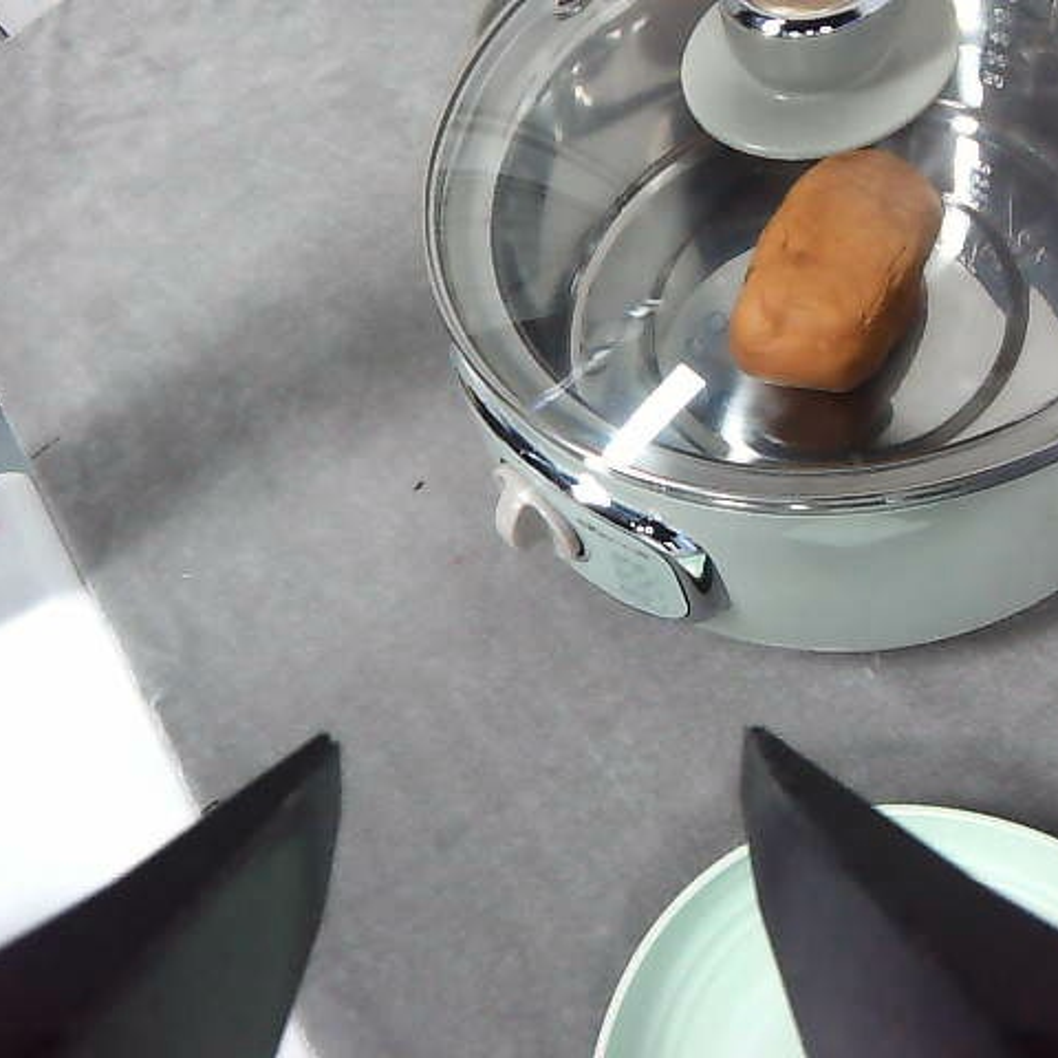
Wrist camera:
<question>Is the potato less broad than 30 mm?
[1] No [2] Yes</question>
<answer>1</answer>
<question>State which way the potato must move sideways for it to be horizontally centred in the photo.
[1] right [2] left</question>
<answer>2</answer>
<question>Which way, up or down in the image, would the green plate at (702,990) have to slide to end up at the potato?
[1] down [2] up</question>
<answer>2</answer>
<question>Horizontally speaking, does the green plate at (702,990) need to move left or right to be in the middle of the image?
[1] left [2] right</question>
<answer>1</answer>
